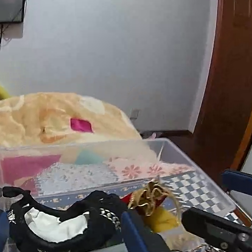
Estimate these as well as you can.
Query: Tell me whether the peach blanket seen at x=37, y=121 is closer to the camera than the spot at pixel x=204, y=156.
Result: yes
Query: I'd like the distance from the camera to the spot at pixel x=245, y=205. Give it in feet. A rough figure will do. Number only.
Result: 4
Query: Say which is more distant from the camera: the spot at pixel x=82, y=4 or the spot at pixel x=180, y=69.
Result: spot at pixel x=180, y=69
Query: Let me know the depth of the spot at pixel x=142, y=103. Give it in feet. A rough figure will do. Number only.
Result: 7
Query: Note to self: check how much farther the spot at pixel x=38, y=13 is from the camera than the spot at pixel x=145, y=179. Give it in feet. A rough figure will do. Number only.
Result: 3
